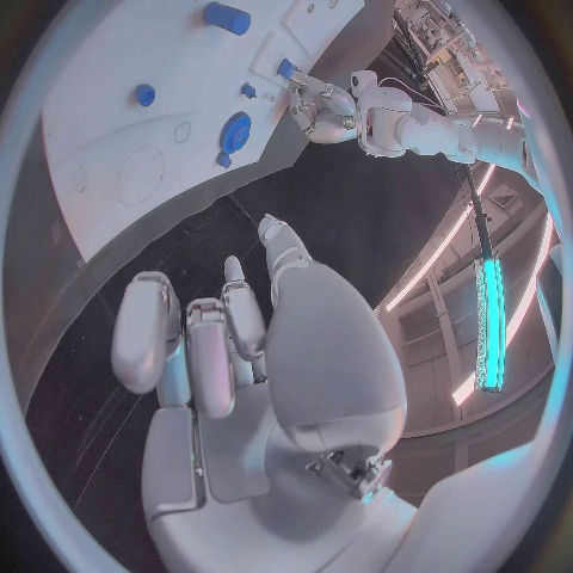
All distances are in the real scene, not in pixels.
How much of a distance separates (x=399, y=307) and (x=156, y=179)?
10.632 feet

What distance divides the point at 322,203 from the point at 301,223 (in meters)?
0.164

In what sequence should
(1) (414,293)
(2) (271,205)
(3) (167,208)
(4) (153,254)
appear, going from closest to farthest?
(3) (167,208)
(4) (153,254)
(2) (271,205)
(1) (414,293)

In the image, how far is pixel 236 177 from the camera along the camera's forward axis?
1.175 feet

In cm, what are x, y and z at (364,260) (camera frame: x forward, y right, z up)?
(99.3, 55.8, 13.6)

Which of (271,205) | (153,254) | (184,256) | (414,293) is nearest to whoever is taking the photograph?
(153,254)

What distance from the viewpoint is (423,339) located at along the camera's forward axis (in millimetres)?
1858

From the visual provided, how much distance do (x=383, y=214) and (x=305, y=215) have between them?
0.487 metres

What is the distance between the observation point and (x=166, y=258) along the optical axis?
0.525m

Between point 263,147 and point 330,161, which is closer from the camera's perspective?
point 263,147

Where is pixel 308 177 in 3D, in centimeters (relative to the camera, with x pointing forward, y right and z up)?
(82.1, 15.3, 48.9)

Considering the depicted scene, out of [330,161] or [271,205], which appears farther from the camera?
[271,205]

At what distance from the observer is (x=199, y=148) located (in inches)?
7.38

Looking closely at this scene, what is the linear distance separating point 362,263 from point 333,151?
1.962 feet

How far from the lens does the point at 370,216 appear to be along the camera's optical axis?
0.852m

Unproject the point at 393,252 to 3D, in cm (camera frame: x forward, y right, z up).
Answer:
(91.7, 74.6, 18.0)

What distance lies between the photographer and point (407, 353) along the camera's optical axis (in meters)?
1.986

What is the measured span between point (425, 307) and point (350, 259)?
211.9 centimetres

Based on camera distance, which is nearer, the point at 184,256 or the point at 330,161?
the point at 184,256

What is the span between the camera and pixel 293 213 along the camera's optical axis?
0.931m

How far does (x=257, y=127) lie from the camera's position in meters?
0.264

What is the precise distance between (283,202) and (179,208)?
0.750 meters

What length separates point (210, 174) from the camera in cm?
25.8
